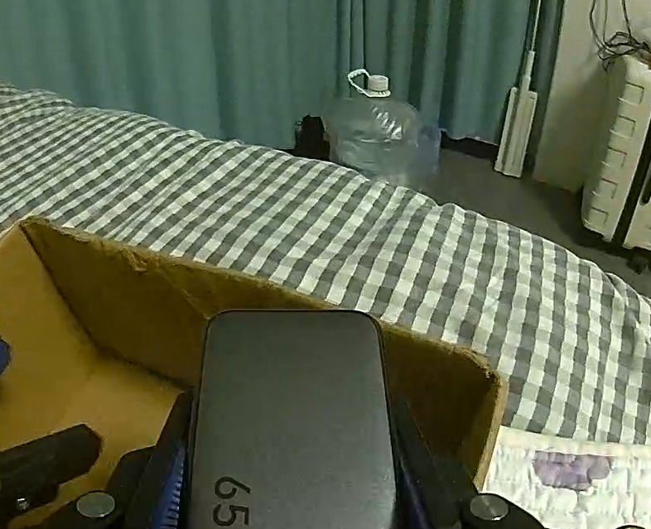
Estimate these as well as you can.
<question>Which is farther away in this picture, the surface at (494, 300) or the dark grey power bank at pixel (292, 457)?</question>
<answer>surface at (494, 300)</answer>
<question>Camera distance of the surface at (430, 187) (m)? Digits only.</question>
<answer>1.867</answer>
<question>Guess how far the surface at (432, 152) is from the lens. Use m. Digits only.</question>
<answer>1.764</answer>
<question>Please report the distance between the lens and the surface at (82, 45). Use m. Digits only.</question>
<answer>1.090</answer>
<question>Estimate the distance between the camera and the surface at (409, 269). Use m. Digits only.</question>
<answer>0.320</answer>
